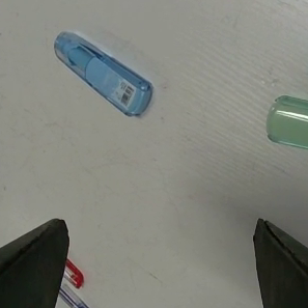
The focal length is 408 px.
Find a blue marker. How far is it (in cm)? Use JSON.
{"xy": [103, 75], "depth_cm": 28.2}
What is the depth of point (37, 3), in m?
0.31
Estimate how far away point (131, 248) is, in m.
0.33
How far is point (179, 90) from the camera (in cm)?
27.1
